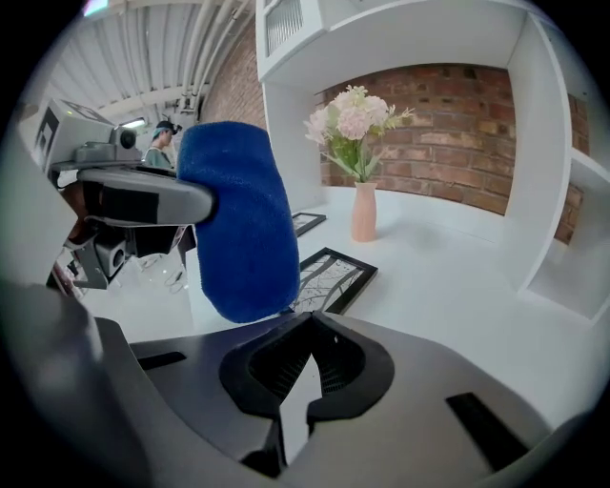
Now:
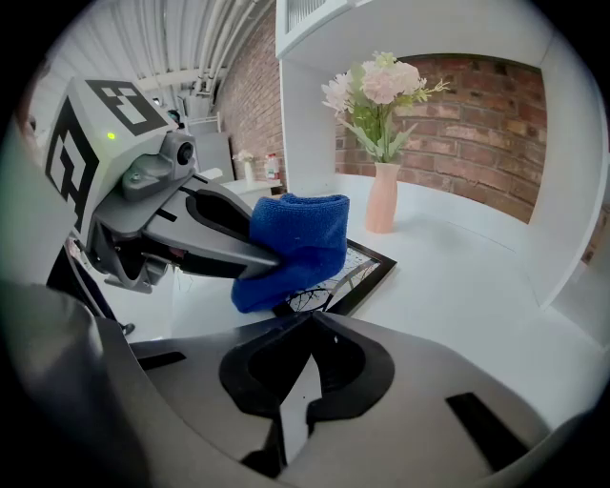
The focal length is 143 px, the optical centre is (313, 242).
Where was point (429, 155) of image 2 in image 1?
[406, 163]
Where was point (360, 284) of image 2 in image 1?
[348, 290]
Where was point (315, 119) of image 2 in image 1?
[298, 138]
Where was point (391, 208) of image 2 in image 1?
[372, 220]
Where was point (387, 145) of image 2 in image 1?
[363, 167]
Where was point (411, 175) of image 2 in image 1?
[391, 183]
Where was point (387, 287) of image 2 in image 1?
[371, 289]
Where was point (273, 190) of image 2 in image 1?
hidden
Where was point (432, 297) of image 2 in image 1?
[409, 294]
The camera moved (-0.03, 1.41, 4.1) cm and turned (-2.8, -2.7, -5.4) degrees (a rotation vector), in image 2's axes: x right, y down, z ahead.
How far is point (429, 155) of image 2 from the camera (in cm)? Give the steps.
In image 1: (406, 163)
Lens distortion: too large to triangulate
Depth ≈ 35.0 cm
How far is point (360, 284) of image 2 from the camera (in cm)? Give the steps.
In image 1: (348, 290)
Lens distortion: small
Without the rotation = (348, 290) rotated by (2.8, 2.7, 5.4) degrees = (350, 286)
Shift in x = 350 - 360 = -10 px
Pixels from centre = 350 - 313 = 37 px
Depth = (focal length * move right - pixels from centre * move ahead) / shift = (143 * (-0.03) - 37 * 4.1) / (-10) = (-4.29 - 151.7) / (-10) = -155.99 / (-10) = 15.6 cm
